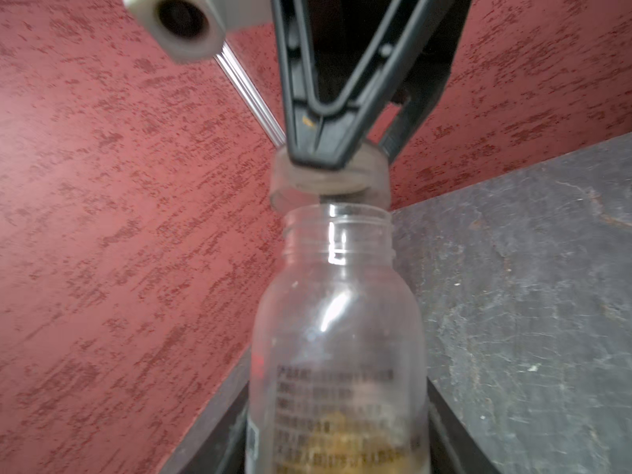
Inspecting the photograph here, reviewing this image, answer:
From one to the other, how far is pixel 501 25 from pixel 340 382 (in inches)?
23.72

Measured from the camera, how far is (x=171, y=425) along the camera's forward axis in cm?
51.0

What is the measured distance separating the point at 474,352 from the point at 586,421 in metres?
0.097

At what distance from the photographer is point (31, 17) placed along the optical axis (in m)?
0.487

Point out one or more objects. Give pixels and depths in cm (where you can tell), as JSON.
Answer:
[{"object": "translucent cap", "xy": [328, 181]}, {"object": "blurred yellowish mass", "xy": [354, 439], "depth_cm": 5.5}]

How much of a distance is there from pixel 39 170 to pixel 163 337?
0.320 metres

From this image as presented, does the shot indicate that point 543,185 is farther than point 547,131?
No

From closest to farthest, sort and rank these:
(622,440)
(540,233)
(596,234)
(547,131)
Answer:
(622,440) → (596,234) → (540,233) → (547,131)

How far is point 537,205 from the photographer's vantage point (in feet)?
1.230

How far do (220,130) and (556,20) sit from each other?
2.265 feet

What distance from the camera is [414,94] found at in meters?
0.116

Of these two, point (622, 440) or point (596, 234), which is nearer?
point (622, 440)

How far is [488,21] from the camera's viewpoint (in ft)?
1.412

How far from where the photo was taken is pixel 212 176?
65.2 cm

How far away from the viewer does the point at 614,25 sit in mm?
360

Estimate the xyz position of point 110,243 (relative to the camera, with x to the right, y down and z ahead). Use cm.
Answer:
(-35.9, 1.0, 49.9)

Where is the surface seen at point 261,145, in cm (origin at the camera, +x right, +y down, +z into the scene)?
(-15.0, -24.3, 76.9)

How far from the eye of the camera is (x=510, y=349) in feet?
0.829
